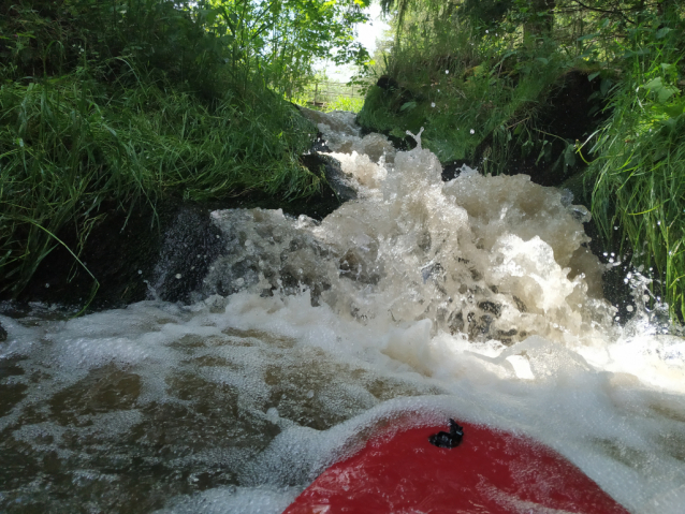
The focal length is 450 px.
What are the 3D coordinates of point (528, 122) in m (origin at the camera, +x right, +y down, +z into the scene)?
(1.55, -1.12, 3.78)

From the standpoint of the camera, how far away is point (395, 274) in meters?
2.72

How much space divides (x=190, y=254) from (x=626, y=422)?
226 centimetres

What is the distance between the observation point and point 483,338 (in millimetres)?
2404

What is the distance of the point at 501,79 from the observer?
450 cm

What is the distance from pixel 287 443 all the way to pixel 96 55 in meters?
3.43

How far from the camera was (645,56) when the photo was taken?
9.02 ft

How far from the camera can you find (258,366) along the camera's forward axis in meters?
1.79

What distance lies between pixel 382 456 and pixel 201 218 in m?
2.07

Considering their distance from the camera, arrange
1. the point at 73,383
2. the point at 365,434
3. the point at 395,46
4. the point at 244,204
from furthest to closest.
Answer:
the point at 395,46, the point at 244,204, the point at 73,383, the point at 365,434

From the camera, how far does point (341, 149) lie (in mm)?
6023

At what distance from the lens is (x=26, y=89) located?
8.89 ft

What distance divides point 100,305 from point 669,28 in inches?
135

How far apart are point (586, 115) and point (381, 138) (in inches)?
128

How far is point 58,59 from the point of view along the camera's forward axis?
11.0 ft

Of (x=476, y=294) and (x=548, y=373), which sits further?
(x=476, y=294)

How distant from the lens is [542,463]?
3.83ft

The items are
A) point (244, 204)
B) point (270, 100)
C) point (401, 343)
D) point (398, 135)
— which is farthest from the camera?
point (398, 135)

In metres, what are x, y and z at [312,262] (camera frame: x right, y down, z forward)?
(-0.19, 0.03, 2.85)

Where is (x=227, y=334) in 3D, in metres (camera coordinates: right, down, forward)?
(-0.54, 0.36, 2.12)

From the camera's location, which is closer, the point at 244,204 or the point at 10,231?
the point at 10,231

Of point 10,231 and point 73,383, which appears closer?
point 73,383

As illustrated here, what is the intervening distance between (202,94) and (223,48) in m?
0.48
